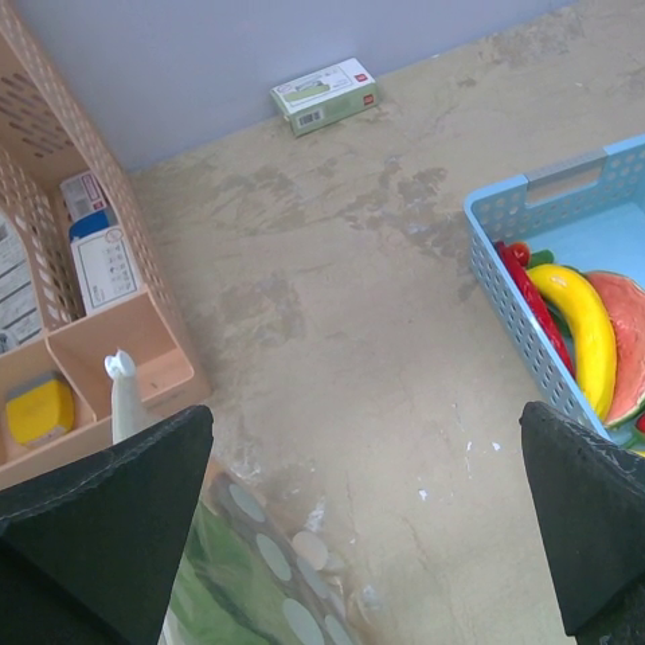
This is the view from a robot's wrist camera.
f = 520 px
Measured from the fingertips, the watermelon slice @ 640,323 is 0.36 meters away.
